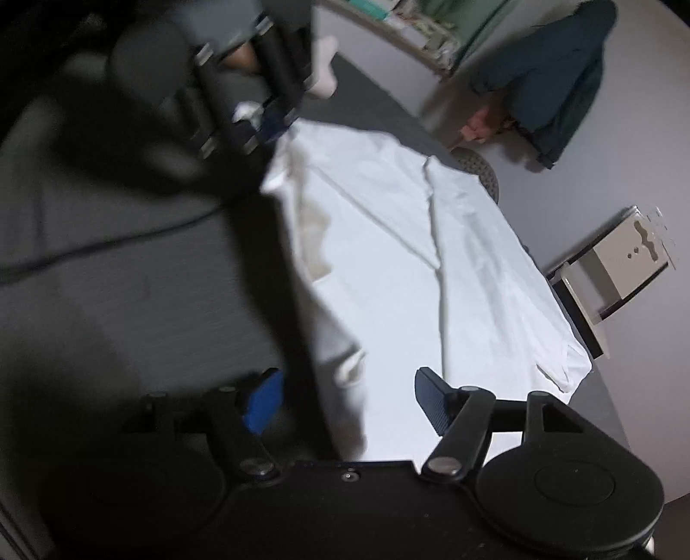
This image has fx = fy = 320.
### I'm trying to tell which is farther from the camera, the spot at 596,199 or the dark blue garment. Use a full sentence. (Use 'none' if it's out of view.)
In this photo, of the spot at 596,199 and the dark blue garment, the more distant one is the spot at 596,199.

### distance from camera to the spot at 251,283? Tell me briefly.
The depth of the spot at 251,283 is 186 mm.

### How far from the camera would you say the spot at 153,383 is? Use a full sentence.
The camera is separated from the spot at 153,383 by 124 mm.

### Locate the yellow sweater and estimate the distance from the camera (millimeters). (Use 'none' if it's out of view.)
none

